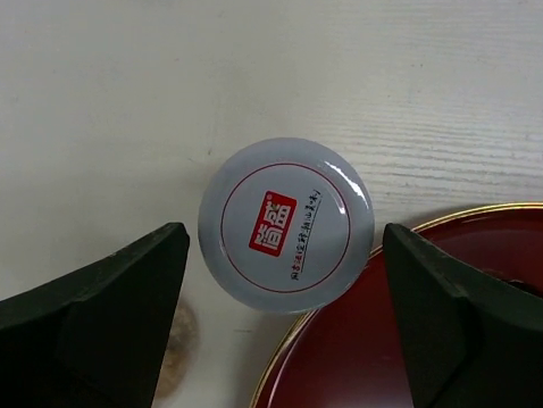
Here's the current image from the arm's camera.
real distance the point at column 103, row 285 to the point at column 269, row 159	7.4 centimetres.
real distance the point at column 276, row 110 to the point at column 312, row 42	4.3 centimetres.
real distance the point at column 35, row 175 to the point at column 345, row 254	18.8 centimetres.
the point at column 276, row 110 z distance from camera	24.4 centimetres.
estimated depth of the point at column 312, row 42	24.2 centimetres.
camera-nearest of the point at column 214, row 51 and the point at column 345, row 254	The point at column 345, row 254.
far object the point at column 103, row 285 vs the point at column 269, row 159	The point at column 269, row 159.
